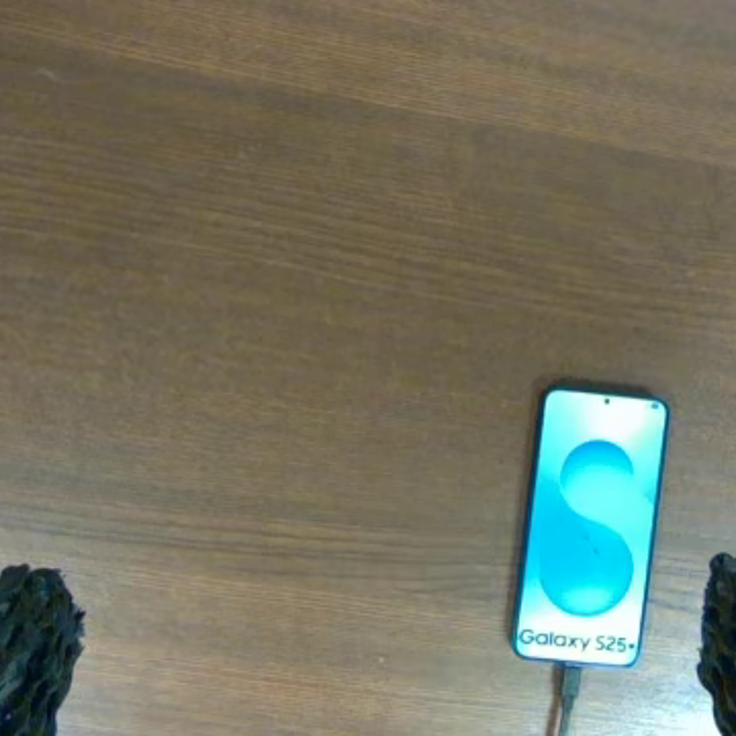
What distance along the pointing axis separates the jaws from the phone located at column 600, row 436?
In the gripper's forward direction, the gap from the tips to the phone located at column 600, row 436 measures 0.255 metres.

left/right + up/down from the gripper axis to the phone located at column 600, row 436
Aligning the claw with the phone located at column 600, row 436 in the gripper's own frame takes 0.119 metres to the right and 0.130 metres down.

